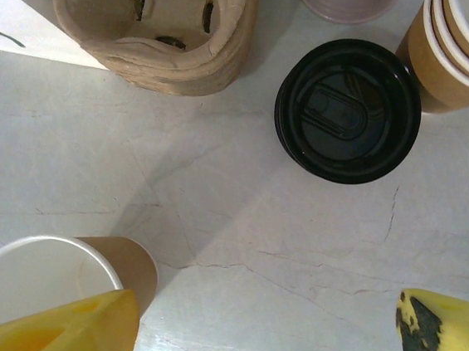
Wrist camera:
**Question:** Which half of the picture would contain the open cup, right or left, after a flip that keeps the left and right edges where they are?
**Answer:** left

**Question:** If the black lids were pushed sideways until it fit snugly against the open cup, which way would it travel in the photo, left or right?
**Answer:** left

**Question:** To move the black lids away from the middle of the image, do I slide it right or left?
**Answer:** right

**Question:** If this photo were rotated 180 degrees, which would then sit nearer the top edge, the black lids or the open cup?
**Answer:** the open cup

